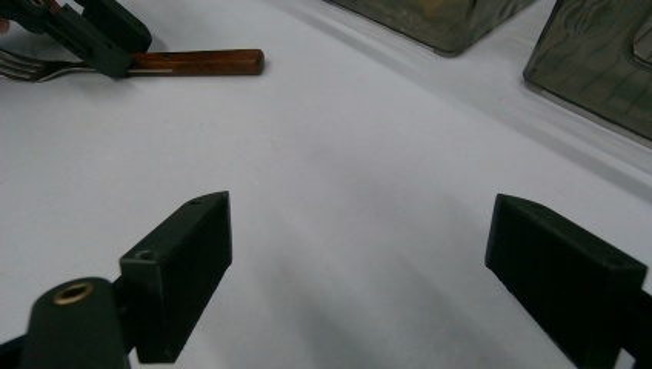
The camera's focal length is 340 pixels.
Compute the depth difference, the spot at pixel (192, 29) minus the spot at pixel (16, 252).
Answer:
That's about 0.101 metres.
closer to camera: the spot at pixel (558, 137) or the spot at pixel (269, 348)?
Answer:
The spot at pixel (269, 348).
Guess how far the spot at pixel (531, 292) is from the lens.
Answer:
Estimated at 0.080 metres.
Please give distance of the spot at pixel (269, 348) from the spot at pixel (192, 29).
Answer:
0.231 metres or so.
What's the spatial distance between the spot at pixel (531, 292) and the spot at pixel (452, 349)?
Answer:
Just about 0.041 metres.
